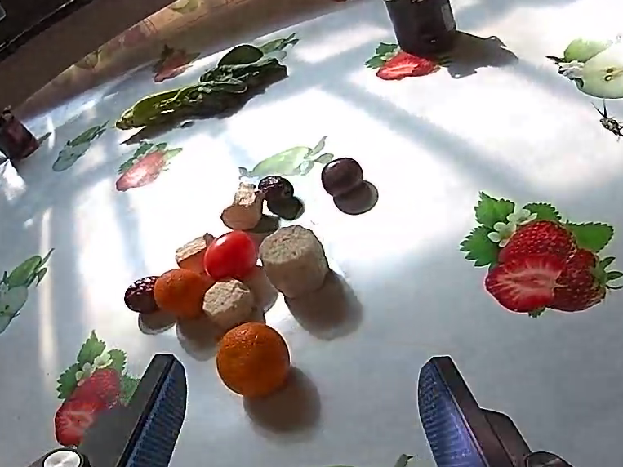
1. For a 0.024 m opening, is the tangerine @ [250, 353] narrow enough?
No
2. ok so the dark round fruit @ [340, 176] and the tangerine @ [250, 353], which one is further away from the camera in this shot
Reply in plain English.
The dark round fruit, by depth.
